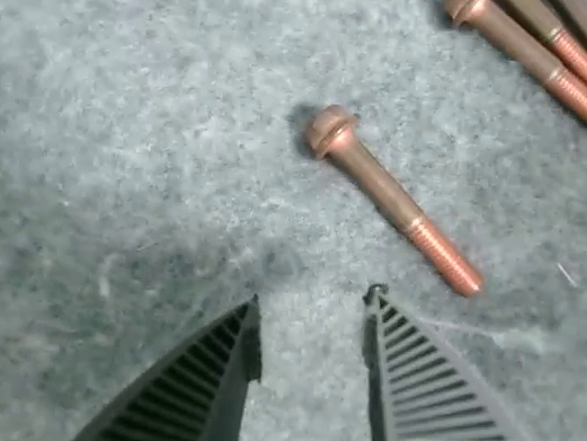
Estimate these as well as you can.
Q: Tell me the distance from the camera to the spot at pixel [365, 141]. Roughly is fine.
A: It's about 18 cm away.
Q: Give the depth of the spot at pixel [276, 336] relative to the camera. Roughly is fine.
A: It's 16 cm away.
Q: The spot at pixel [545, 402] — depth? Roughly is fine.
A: 16 cm, roughly.
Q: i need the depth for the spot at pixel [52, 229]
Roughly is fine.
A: 17 cm or so.
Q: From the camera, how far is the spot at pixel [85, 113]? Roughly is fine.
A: It's 18 cm away.
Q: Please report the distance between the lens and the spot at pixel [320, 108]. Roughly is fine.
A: Around 18 cm.
